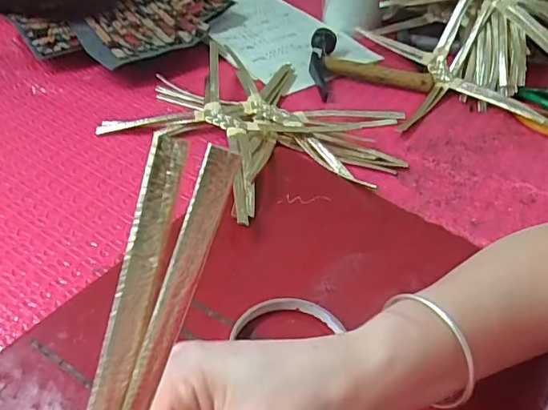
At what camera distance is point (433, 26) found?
0.700m

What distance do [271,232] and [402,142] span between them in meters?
0.213

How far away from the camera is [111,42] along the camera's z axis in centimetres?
60.7

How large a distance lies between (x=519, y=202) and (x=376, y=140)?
154mm

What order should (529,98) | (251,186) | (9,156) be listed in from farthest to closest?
(529,98), (9,156), (251,186)

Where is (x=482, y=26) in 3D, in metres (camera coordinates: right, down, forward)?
(0.260, -0.223, 0.634)

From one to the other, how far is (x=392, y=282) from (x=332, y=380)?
0.700ft

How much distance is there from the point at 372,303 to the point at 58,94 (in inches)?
16.83

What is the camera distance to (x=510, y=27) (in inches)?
24.41

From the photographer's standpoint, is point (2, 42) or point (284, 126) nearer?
point (284, 126)

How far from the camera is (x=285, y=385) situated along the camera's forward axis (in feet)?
0.615

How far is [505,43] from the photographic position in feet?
2.035

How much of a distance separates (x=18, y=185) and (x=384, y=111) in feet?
1.302

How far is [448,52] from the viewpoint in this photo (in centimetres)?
64.8

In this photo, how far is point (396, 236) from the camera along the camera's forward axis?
1.387ft

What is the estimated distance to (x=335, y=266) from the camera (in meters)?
0.389

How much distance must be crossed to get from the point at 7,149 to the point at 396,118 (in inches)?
16.33

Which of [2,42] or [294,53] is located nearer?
[2,42]

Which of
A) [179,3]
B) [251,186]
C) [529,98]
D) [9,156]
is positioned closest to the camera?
[251,186]

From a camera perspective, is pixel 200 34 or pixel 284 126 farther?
pixel 200 34

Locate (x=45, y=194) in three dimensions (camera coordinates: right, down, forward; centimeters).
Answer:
(-20.3, -1.0, 45.2)

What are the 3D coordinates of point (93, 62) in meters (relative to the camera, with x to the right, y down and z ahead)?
(-0.213, -0.168, 0.599)

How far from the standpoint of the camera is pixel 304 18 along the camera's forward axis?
0.802 meters
